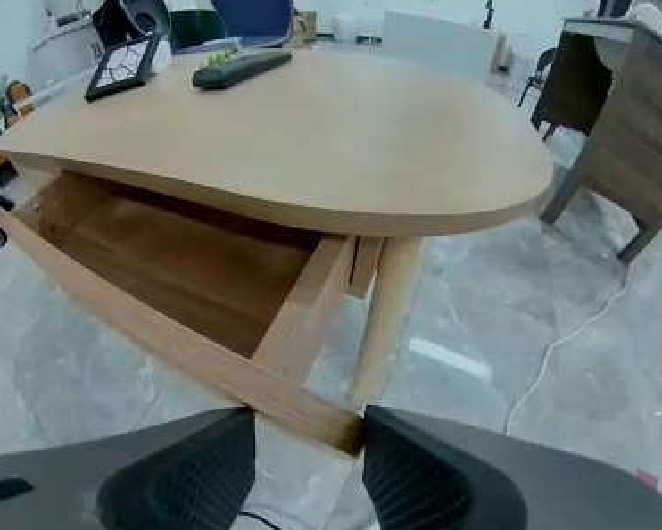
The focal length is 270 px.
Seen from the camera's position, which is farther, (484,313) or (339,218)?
(484,313)

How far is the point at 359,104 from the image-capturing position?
8.90 inches

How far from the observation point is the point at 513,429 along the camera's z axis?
0.44 meters

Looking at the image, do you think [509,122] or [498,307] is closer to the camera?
[509,122]

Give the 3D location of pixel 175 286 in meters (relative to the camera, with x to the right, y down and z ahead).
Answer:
(-0.125, 0.017, 0.195)

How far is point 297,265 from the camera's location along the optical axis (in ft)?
0.69

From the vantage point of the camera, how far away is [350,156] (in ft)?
0.52

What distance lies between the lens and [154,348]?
107 mm

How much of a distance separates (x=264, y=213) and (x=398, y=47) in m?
2.07

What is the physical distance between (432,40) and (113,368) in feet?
7.40

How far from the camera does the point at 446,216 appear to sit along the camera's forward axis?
130 millimetres

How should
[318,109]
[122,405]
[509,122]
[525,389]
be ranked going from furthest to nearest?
1. [525,389]
2. [122,405]
3. [509,122]
4. [318,109]

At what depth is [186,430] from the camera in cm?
7.4

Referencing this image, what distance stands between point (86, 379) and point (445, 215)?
0.73m

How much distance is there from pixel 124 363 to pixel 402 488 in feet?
2.10

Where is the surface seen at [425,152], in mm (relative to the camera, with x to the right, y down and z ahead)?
(64, -75, 169)

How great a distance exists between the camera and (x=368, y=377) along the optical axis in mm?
378

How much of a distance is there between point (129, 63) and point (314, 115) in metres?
0.41

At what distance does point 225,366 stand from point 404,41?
2.13 m

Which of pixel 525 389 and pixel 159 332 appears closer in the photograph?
pixel 159 332

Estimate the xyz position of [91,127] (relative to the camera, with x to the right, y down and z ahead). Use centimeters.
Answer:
(-26.2, -15.8, 21.5)

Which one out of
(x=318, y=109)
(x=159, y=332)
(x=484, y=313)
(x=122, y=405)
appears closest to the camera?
(x=159, y=332)

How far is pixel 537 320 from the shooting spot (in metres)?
0.61
